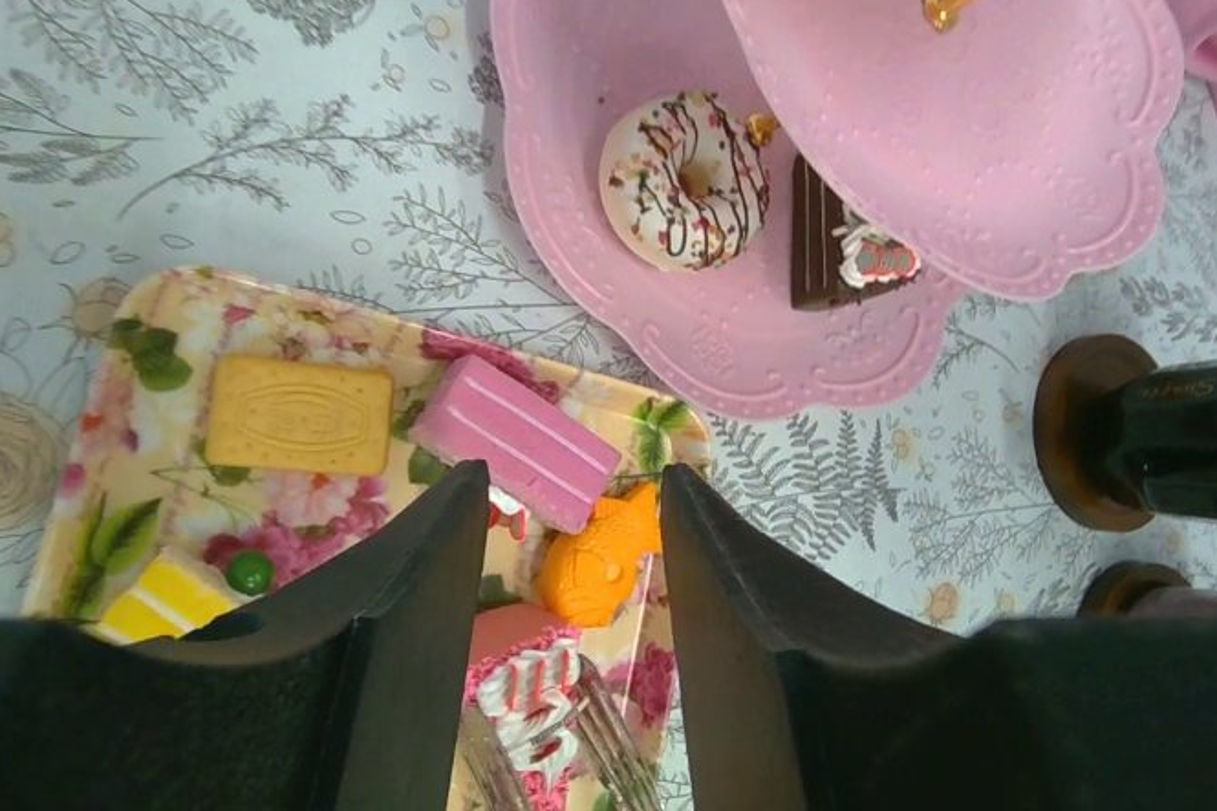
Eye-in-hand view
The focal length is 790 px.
**Question:** Across, is the yellow biscuit located at (301,416) bigger than 20 mm? Return a boolean.
**Answer:** true

**Question:** The yellow biscuit located at (301,416) — real length (millimeters)?
**Answer:** 56

**Question:** What is the true 3D distance from the floral tray located at (140,482) to the donut located at (683,178) (millimeters)?
**Answer:** 216

**Question:** Please compute the straight-line distance between the chocolate slice located at (839,242) and the yellow biscuit located at (301,416). Give it in millimeters.
**Answer:** 220

